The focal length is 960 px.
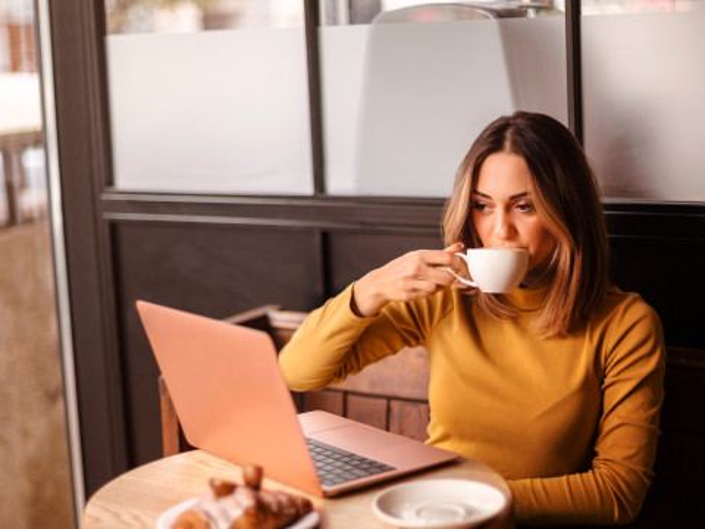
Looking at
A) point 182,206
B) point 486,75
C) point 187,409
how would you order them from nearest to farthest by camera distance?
point 187,409 → point 486,75 → point 182,206

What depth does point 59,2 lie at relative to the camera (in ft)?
8.13

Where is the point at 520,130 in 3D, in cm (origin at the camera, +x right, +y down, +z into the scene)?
(29, -23, 163)

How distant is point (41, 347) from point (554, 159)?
202 cm

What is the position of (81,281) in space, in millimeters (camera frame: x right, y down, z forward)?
(-745, 46, 2625)

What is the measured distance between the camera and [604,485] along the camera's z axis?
152 cm

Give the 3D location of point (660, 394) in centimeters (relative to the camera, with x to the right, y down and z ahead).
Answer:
(51, 21, 158)

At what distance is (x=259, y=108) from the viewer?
232cm

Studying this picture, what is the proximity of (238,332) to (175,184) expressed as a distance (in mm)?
1316

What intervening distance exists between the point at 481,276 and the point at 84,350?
4.99ft

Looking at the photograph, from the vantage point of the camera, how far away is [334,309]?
1.66 metres

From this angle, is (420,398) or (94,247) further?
(94,247)

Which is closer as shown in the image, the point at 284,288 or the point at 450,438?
the point at 450,438

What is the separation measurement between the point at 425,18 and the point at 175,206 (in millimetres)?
807

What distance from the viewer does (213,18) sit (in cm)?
233

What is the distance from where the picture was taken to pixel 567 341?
162 centimetres

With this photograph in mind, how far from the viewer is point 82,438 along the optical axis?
272 cm

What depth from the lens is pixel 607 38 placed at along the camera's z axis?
1.91m

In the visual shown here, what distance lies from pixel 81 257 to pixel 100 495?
1.36m

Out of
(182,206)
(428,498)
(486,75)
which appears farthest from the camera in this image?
(182,206)

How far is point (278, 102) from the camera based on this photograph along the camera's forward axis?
2290mm

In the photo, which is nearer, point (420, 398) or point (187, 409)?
point (187, 409)

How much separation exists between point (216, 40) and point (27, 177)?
858 mm
